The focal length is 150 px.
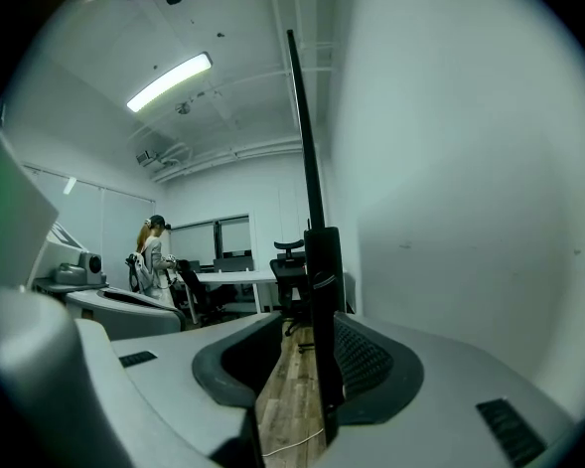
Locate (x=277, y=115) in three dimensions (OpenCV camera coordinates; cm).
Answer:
(-31.6, -227.1, 247.2)

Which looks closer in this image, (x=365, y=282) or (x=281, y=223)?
(x=365, y=282)

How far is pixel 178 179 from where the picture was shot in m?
3.025

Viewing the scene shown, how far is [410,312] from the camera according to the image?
0.644 m

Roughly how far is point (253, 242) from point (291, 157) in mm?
1734

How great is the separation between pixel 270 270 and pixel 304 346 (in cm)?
131.7

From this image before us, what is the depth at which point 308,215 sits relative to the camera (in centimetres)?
254.8

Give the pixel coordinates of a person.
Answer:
[148, 251]

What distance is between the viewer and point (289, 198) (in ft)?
8.594

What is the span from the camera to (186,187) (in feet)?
9.745

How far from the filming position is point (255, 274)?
2.225m

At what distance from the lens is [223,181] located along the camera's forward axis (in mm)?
2828

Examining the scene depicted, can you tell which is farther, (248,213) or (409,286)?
(248,213)

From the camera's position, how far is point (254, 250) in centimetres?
265.2

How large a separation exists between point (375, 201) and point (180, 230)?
373.6cm

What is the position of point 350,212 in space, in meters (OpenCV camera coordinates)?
(0.710, -0.274, 1.765)

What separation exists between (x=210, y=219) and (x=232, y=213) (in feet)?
1.762
